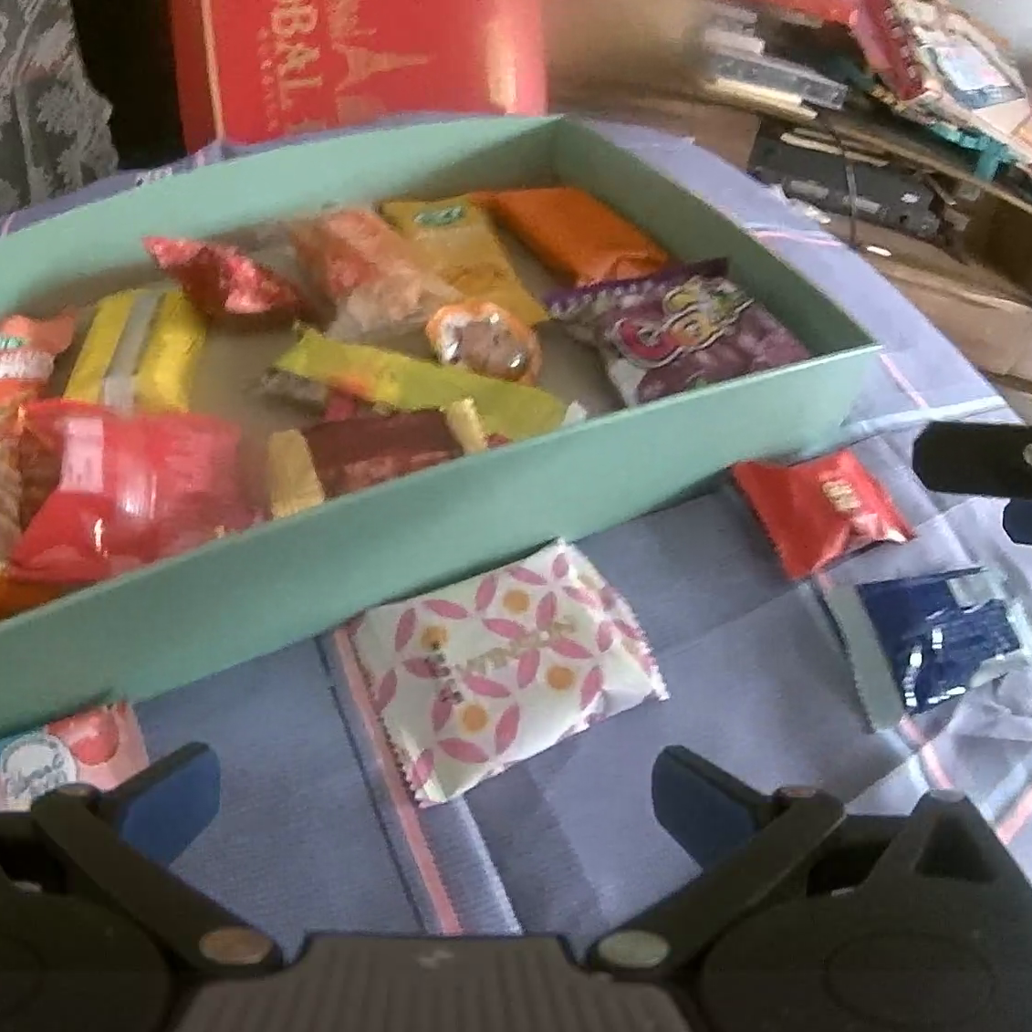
If the image were mirrored left to right before planning, on which side, right or left, would the red carton at x=260, y=67 appear? Answer: Right
I want a half-size crop that excludes the part of the red carton at x=260, y=67. Which half do I discard, left or right? Answer: Left
To move the red packet at x=823, y=508 closer to the middle of the picture, which way would it have to go, left or right? Answer: Left
Scanning the image left to right, which of the pink strawberry packet at x=488, y=669 or the dark blue packet at x=924, y=640 would the arm reach last? Answer: The dark blue packet
To approach the red packet at x=823, y=508, should a gripper at the image's centre head left or right in the picture? Answer: Right
